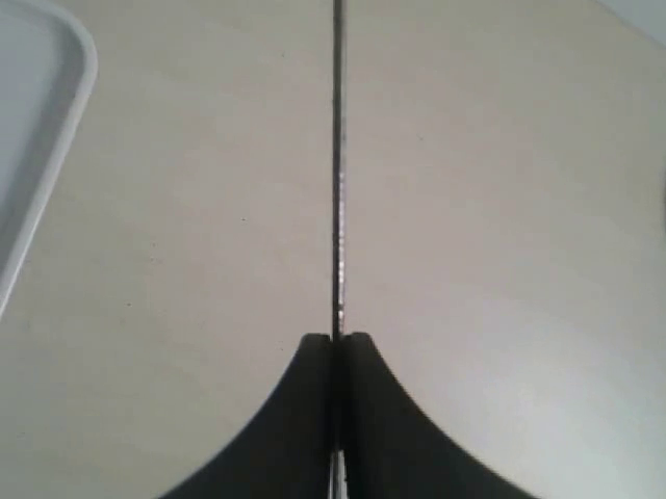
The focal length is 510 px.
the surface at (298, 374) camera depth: 94 millimeters
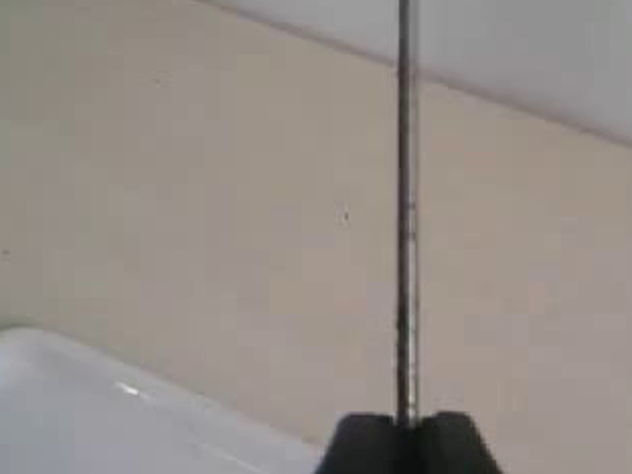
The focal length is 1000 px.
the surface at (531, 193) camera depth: 422 millimeters
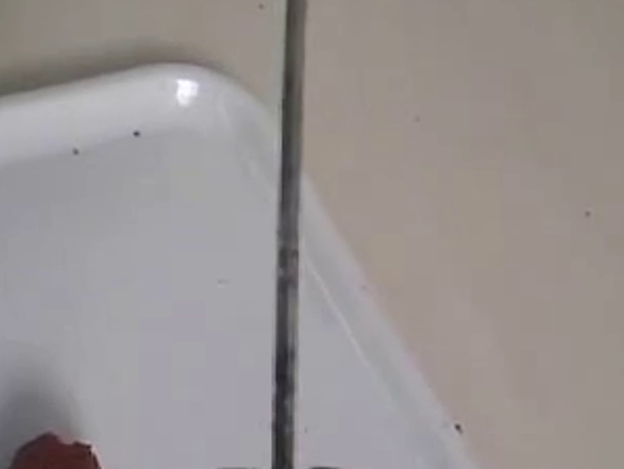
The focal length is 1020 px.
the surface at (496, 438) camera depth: 318 millimeters
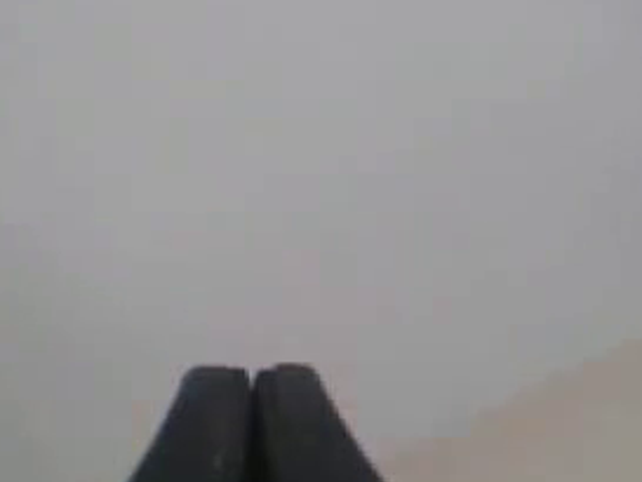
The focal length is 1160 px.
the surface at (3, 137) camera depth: 548 millimeters
